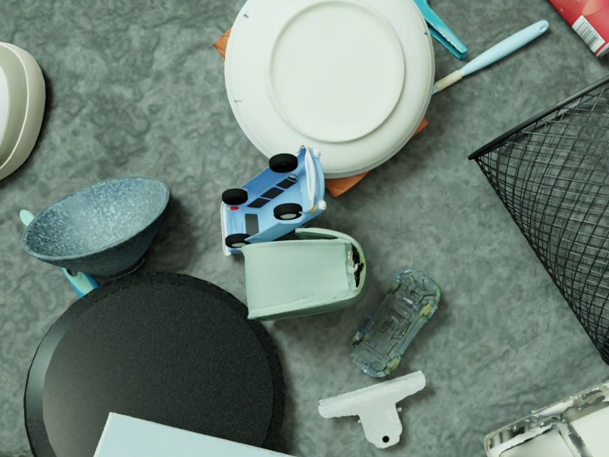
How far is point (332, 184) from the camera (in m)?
0.598
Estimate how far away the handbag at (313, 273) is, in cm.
60.1
